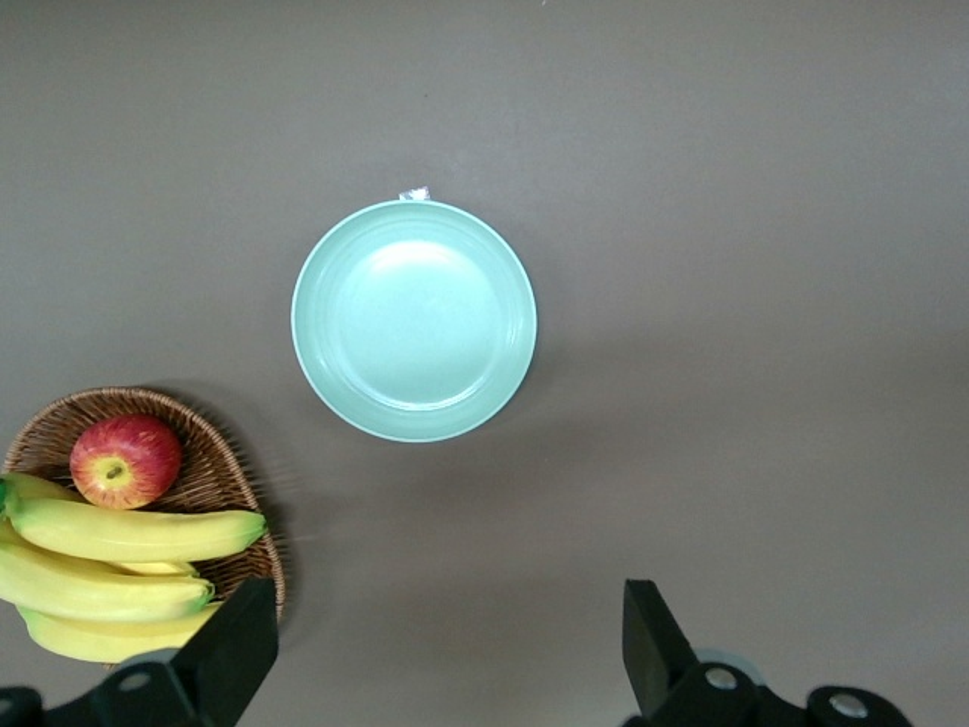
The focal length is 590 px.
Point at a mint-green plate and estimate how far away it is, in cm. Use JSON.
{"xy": [415, 321], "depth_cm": 49.2}
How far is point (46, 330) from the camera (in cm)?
49.5
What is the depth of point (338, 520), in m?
0.53
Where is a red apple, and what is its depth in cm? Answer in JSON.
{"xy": [126, 458], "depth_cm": 44.5}
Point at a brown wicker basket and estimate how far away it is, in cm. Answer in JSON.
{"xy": [214, 483], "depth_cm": 51.0}
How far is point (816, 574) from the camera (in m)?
0.55
